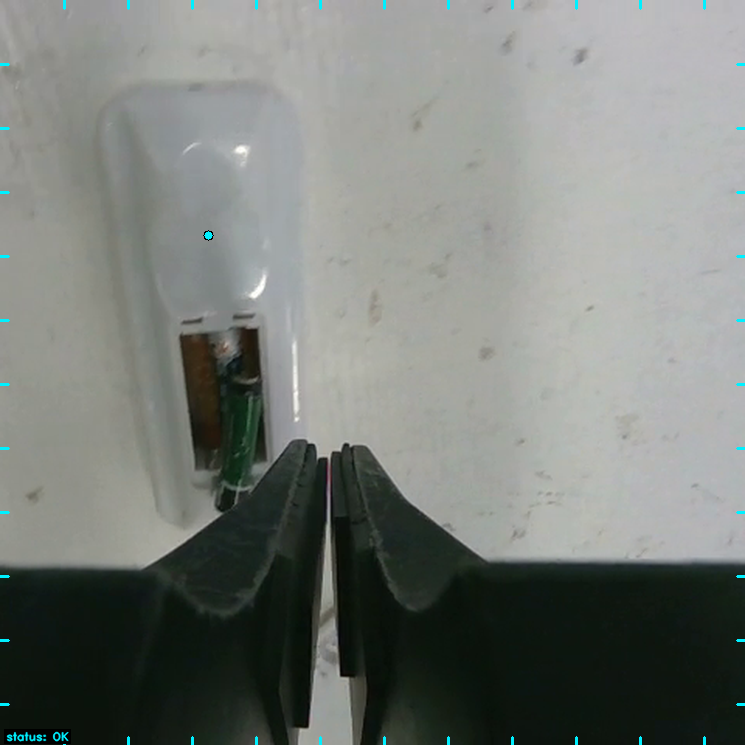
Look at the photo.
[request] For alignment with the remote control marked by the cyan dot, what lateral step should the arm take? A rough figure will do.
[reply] left: 29 millimeters
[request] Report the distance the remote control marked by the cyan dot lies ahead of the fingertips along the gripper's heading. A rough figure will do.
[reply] 52 millimeters
